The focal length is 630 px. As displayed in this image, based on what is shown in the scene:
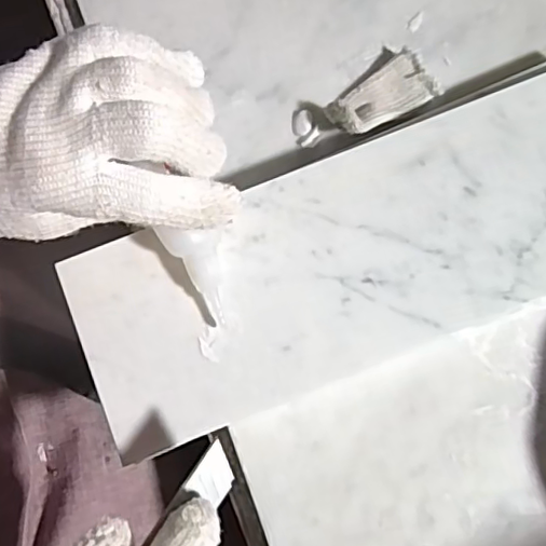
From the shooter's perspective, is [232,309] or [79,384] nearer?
[232,309]

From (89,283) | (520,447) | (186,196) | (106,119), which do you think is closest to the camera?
(106,119)

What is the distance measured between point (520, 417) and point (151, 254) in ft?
0.670

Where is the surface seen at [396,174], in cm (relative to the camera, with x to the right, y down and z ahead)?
(6.1, -5.1, 33.3)

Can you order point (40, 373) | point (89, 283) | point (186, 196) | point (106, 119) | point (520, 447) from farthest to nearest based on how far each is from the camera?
1. point (40, 373)
2. point (520, 447)
3. point (89, 283)
4. point (186, 196)
5. point (106, 119)

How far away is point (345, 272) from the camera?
321 mm

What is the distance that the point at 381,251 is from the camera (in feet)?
1.065

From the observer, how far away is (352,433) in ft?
1.115

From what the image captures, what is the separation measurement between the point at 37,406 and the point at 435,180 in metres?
0.277

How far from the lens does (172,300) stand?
30.8 centimetres

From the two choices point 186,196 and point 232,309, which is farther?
point 232,309

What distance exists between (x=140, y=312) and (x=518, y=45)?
0.881 ft

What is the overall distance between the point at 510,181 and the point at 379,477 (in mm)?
162

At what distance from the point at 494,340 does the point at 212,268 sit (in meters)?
0.158

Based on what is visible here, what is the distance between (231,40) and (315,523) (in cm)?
26.5

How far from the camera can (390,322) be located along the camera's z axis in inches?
12.62

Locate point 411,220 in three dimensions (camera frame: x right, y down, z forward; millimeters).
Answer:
(67, -27, 329)

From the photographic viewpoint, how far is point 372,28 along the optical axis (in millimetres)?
375

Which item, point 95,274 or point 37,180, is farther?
point 95,274

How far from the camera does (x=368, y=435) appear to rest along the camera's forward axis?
13.40 inches

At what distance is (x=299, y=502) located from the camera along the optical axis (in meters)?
0.331

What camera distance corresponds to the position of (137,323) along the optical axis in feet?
1.001

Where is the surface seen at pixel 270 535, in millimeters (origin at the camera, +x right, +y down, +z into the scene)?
(-4, 128, 329)
